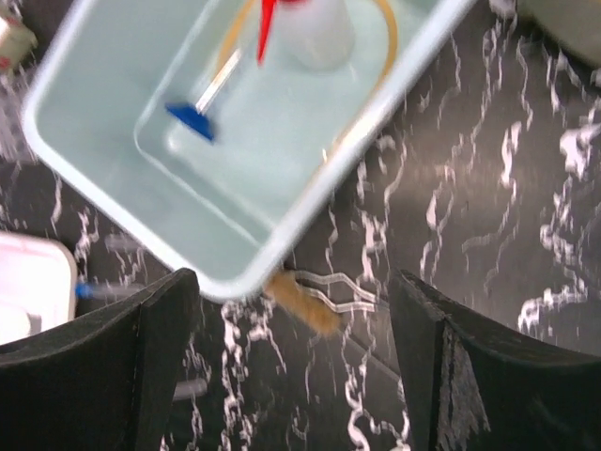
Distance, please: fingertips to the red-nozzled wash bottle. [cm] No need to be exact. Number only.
22
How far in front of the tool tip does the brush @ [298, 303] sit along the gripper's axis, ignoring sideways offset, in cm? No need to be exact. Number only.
11
